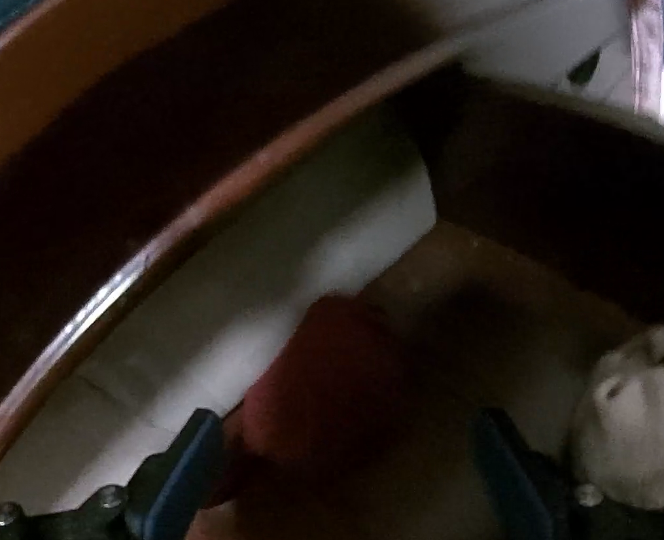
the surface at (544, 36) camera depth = 16.0 centimetres
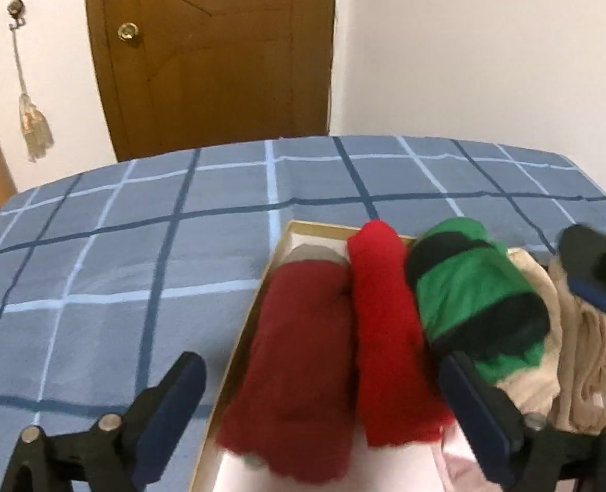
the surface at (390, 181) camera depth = 37.9 centimetres
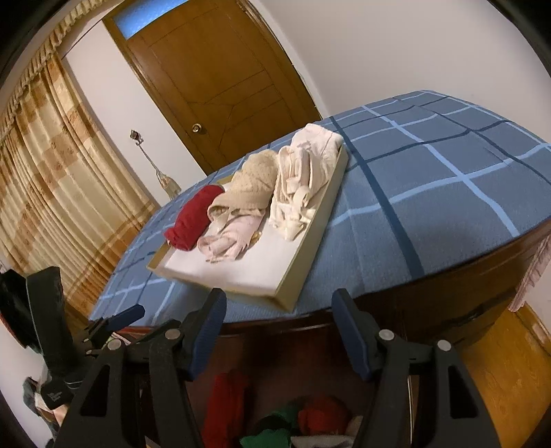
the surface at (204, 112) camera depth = 116.8 centimetres
